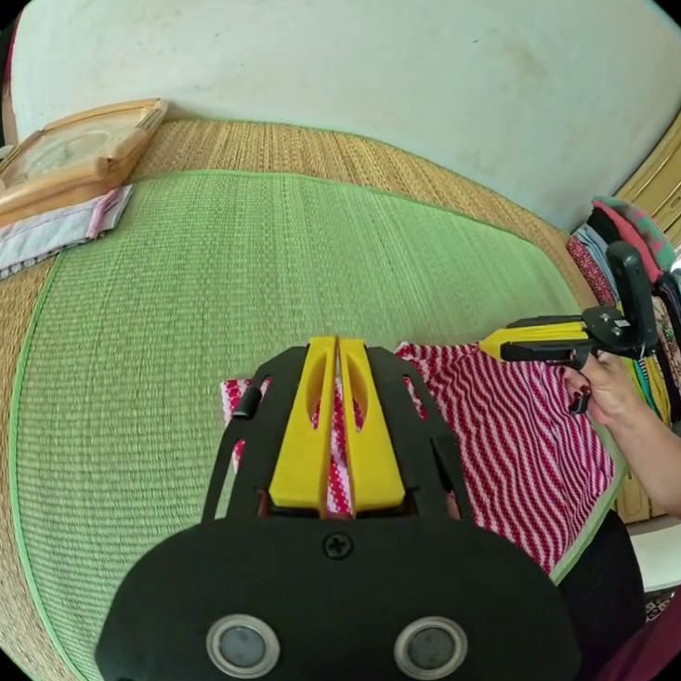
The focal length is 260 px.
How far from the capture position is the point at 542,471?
0.351 metres

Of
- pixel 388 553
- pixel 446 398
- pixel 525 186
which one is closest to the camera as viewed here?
pixel 388 553

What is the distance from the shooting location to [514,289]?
0.609 meters

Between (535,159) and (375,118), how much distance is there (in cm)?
82.3

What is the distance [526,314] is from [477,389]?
34.9 cm

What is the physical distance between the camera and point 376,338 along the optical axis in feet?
1.247

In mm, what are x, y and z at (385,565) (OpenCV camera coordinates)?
(10, 47, 42)

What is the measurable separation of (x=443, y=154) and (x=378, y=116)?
33.6 centimetres

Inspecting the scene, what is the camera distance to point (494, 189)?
1.057m

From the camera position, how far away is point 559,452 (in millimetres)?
387

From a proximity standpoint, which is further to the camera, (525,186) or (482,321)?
(525,186)

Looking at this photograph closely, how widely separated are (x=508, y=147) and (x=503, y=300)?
88.9cm

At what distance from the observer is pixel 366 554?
45 millimetres

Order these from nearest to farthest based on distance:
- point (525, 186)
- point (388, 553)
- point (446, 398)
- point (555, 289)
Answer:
1. point (388, 553)
2. point (446, 398)
3. point (555, 289)
4. point (525, 186)

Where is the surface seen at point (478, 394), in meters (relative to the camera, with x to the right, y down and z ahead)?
(0.221, 0.084, 0.383)

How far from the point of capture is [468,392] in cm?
37.8

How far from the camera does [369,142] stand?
780 mm

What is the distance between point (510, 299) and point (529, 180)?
991 mm

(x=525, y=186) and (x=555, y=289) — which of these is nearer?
(x=555, y=289)

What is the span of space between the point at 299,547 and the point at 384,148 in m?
1.061

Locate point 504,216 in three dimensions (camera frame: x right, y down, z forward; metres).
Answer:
(0.682, -0.520, 0.907)

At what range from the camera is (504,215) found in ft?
2.990

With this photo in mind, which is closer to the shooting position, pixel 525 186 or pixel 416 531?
pixel 416 531
